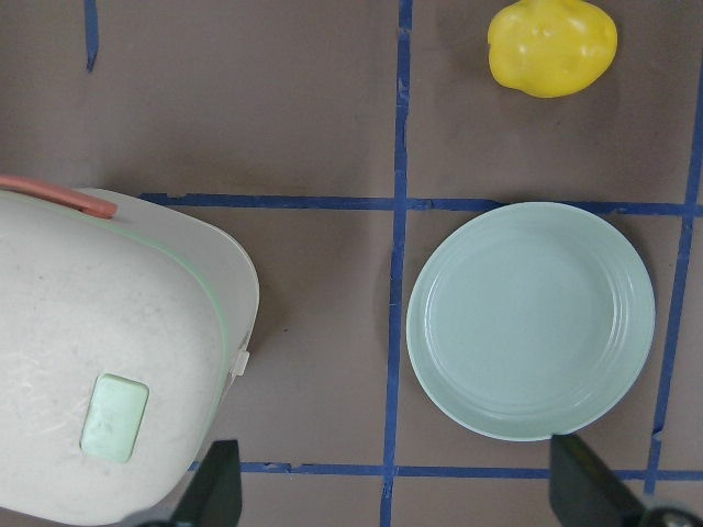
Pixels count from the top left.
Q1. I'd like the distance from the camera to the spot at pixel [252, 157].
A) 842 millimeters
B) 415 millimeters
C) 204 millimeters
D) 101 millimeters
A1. B)

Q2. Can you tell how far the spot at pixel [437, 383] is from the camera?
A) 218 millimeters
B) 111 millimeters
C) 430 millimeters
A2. C)

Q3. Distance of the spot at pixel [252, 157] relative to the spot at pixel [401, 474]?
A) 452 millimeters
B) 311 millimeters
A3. B)

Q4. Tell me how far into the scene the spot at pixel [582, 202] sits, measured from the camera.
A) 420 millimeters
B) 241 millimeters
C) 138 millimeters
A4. A)

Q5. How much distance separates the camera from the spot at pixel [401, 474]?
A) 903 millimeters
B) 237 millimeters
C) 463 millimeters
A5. C)

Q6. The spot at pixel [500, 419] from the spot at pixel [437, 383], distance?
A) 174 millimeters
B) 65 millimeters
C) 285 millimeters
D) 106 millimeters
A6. B)

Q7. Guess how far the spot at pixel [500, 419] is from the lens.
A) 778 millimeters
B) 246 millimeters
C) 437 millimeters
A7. C)

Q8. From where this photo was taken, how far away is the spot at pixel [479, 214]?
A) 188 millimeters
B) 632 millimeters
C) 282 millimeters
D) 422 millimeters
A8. D)

